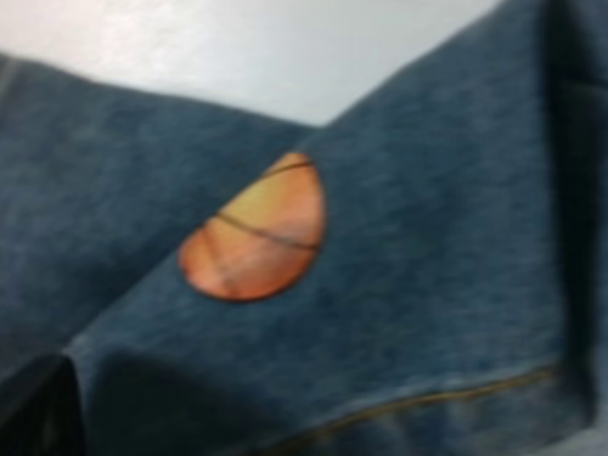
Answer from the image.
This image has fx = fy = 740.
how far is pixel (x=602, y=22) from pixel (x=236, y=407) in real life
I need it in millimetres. Around 90 mm.
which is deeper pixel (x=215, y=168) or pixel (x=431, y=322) Pixel (x=215, y=168) is deeper.
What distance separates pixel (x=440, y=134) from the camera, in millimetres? Its depth is about 111 mm.
